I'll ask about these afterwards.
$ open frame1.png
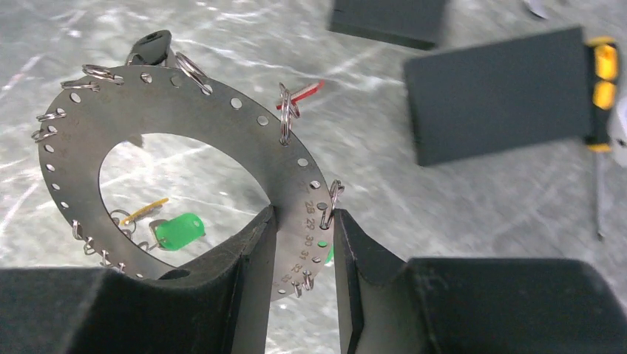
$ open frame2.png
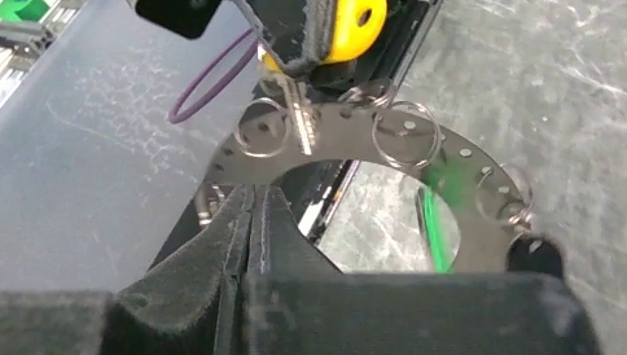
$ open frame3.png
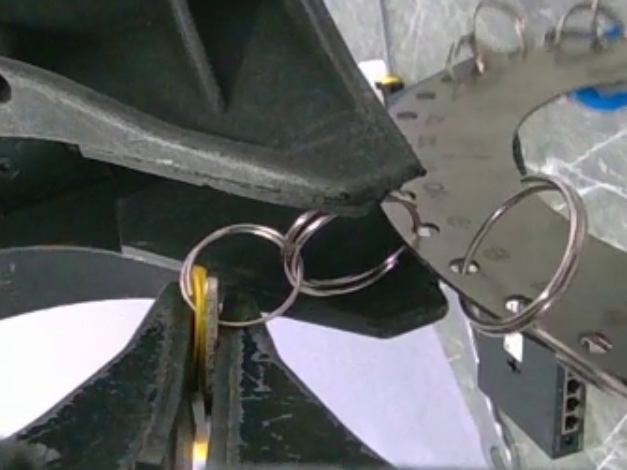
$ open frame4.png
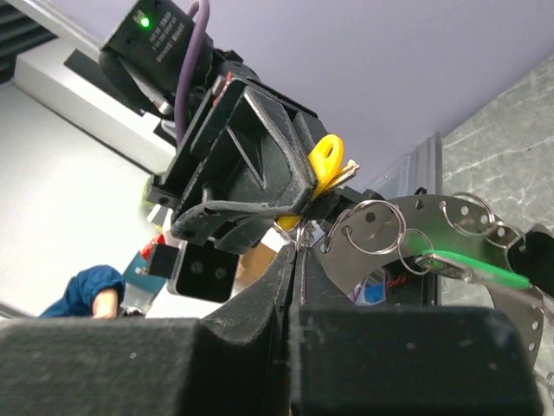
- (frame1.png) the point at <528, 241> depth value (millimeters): 333
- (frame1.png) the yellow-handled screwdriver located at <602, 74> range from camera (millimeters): 286
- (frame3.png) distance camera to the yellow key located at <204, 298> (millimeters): 128
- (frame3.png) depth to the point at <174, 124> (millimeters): 138
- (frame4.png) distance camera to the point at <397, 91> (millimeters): 663
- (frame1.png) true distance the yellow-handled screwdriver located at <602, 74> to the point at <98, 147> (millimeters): 390
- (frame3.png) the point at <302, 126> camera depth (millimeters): 129
